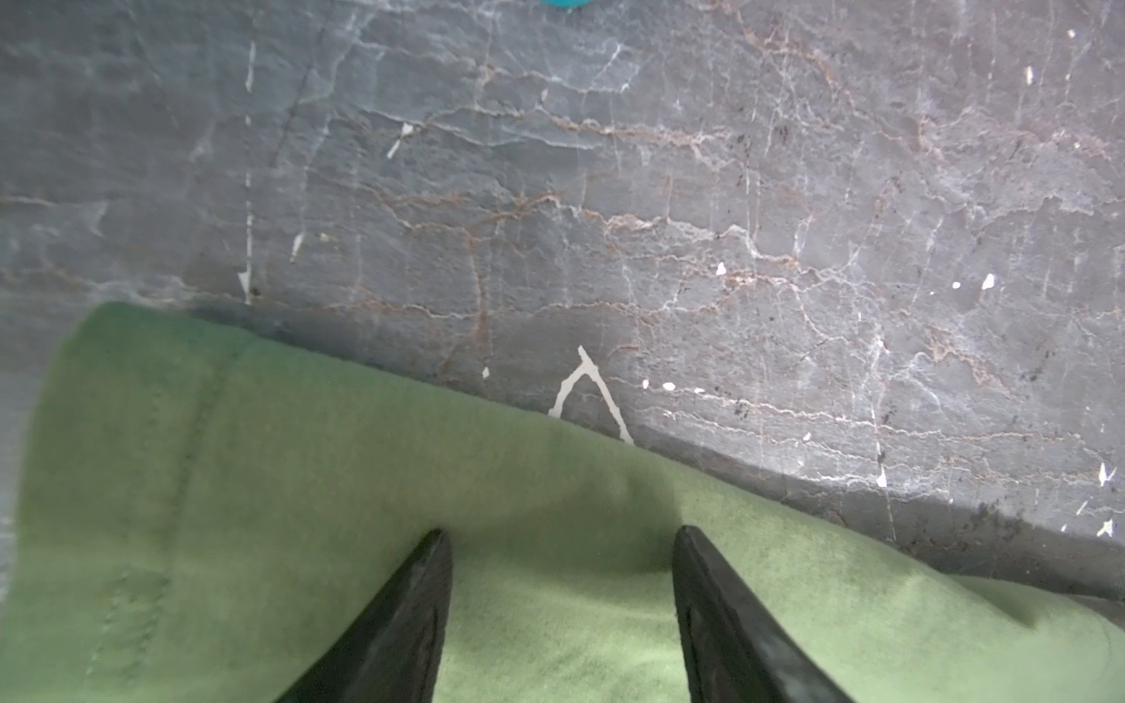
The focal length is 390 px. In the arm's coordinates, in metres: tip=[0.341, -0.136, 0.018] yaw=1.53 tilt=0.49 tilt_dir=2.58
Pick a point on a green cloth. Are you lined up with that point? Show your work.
Green cloth: pixel (304, 487)
Spot straight below the gripper: (554, 560)
Offset right in the picture ≈ -0.054 m
Offset up in the picture ≈ 0.023 m
Picture right, in the arm's axes = (cos(yaw), sin(yaw)) = (cos(1.53), sin(1.53)) = (0.041, 0.999)
Picture up, in the arm's axes = (-sin(yaw), cos(yaw)) = (-0.999, 0.041)
Move = offset right × picture right + offset up × picture up = -0.054 × (0.041, 0.999) + 0.023 × (-0.999, 0.041) = (-0.025, -0.053) m
Target = tip + move = (0.341, -0.136) + (-0.025, -0.053) = (0.316, -0.189) m
Distance to move = √((-0.025)² + (-0.053)²) = 0.059 m
Lined up (within 0.02 m)? 0.059 ≥ 0.02, so no
